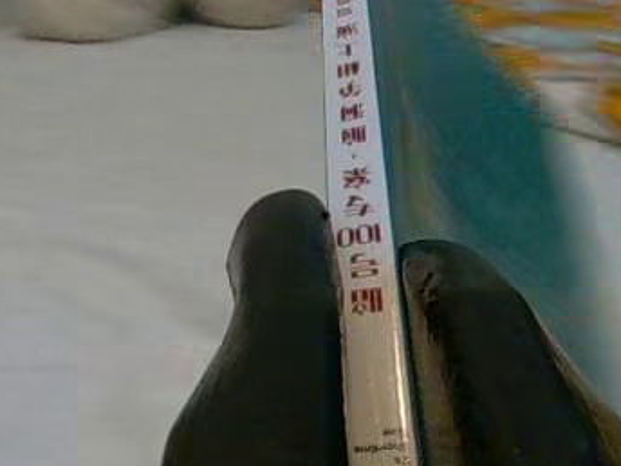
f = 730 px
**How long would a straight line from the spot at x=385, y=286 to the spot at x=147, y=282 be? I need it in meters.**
0.438

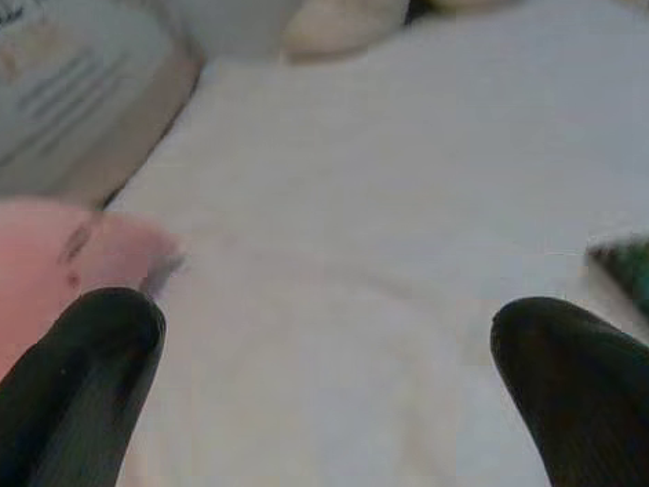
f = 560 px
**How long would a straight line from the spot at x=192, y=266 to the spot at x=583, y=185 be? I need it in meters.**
0.375

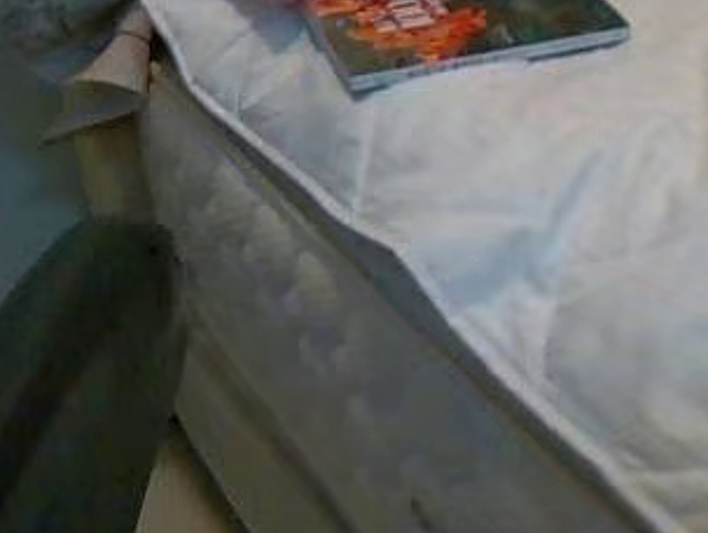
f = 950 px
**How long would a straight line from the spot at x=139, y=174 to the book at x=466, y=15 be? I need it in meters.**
0.442

